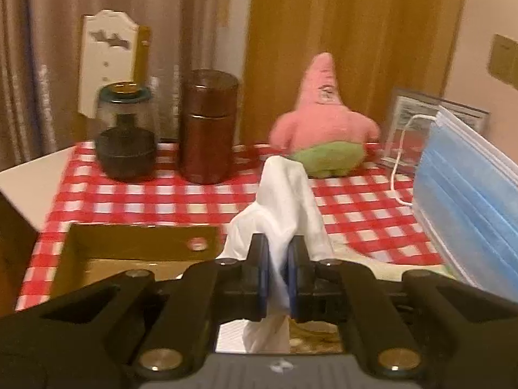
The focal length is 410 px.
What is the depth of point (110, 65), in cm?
124.0
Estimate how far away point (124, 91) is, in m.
0.675
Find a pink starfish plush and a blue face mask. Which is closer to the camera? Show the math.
Pink starfish plush: pixel (322, 135), depth ≈ 76.3 cm
Blue face mask: pixel (498, 228), depth ≈ 21.4 cm
Comparison: 21.4 < 76.3
Answer: blue face mask
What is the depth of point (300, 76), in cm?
86.3
